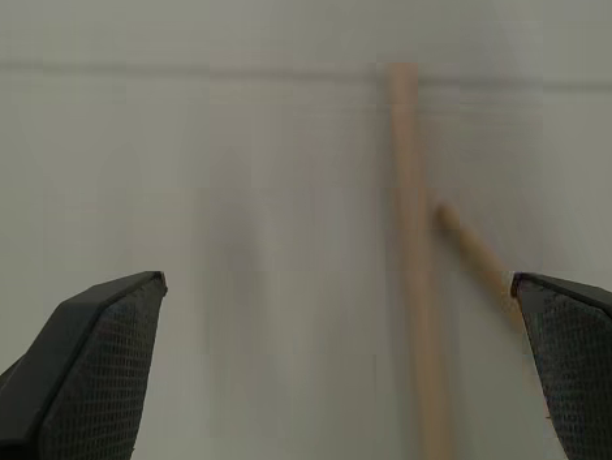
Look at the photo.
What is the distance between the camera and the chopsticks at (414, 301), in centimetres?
Looks like 16.1 centimetres.

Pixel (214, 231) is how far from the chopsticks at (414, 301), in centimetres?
Best guess: 6.8 centimetres.

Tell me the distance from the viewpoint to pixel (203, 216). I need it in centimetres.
17.1 centimetres, roughly.

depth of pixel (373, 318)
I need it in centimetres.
I'd say 15.9 centimetres.

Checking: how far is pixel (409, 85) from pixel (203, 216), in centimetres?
Somewhere around 8.9 centimetres.

